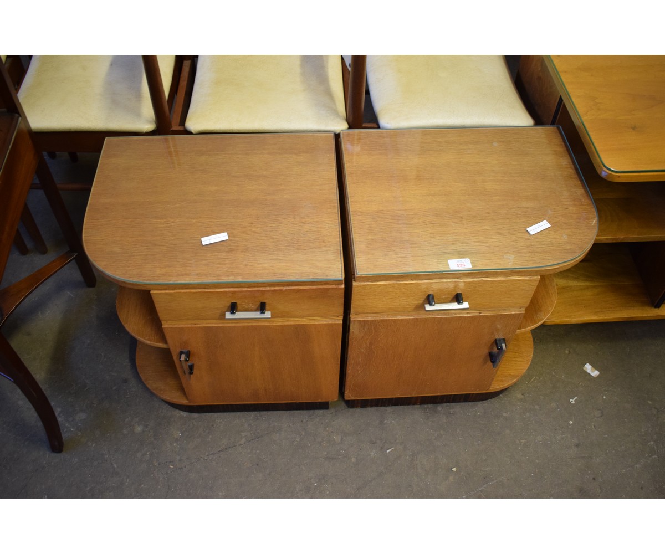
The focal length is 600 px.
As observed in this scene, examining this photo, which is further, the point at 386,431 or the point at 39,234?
the point at 39,234

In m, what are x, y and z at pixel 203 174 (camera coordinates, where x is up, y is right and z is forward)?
(0.22, -0.28, 1.31)

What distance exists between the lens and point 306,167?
1330 mm

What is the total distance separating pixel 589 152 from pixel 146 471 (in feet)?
4.12

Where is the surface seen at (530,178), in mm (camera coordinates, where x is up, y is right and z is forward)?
(214, 428, 1308)

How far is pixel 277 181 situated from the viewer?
1301 millimetres

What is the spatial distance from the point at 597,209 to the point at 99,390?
1362mm

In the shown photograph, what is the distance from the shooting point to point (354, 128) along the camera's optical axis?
1534mm

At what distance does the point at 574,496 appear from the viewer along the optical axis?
1444 millimetres

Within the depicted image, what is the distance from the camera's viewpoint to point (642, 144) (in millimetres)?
1264

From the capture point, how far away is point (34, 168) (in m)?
1.46

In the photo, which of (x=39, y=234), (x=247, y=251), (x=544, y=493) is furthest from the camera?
(x=39, y=234)

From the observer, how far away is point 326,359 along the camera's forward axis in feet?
4.50

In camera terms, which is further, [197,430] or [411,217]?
[197,430]

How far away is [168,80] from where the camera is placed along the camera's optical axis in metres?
1.63

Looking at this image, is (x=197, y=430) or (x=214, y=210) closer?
(x=214, y=210)

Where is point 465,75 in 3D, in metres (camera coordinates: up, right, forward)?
(0.54, 0.35, 1.60)

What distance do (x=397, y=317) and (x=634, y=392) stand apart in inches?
31.4

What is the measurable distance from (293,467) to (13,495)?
25.9 inches

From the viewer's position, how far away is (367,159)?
1.34 m

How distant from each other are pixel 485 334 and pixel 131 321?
798 millimetres

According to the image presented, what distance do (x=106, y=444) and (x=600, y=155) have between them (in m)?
1.33

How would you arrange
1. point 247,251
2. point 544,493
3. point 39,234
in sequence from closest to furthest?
point 247,251, point 544,493, point 39,234
